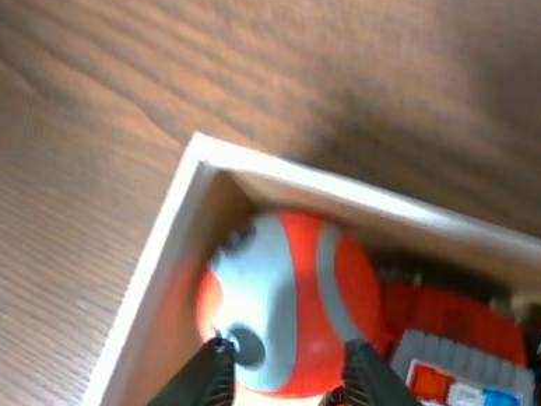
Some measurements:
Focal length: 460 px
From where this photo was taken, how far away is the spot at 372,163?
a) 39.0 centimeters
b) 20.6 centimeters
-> b
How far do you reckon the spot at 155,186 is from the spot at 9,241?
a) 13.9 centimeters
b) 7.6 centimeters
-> b
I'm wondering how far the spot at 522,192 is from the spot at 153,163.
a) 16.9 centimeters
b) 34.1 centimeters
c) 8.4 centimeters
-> a
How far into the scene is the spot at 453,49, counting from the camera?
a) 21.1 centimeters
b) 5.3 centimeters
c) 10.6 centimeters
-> a
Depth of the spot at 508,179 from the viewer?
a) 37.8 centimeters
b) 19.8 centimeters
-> b
